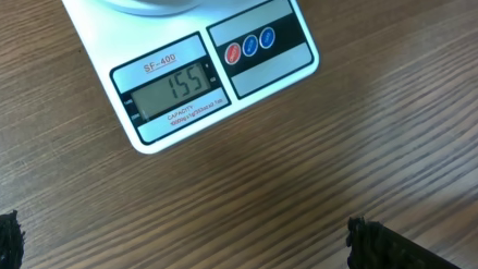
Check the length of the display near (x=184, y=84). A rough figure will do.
0.05 metres

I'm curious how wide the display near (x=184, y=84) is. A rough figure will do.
0.02 metres

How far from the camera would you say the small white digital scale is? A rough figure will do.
0.24 metres

